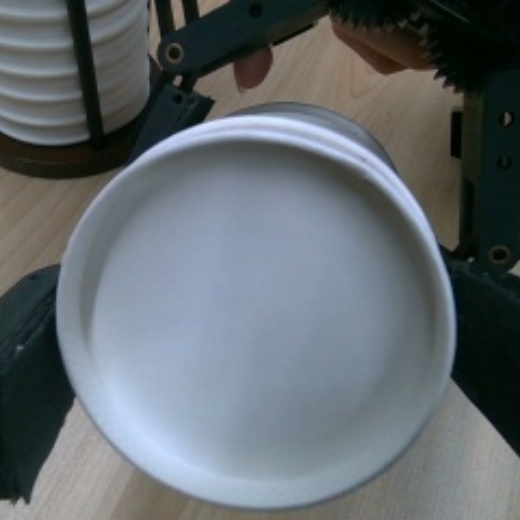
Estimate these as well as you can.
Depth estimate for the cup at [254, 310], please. Approximately 0.074 m
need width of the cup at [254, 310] Approximately 0.060 m
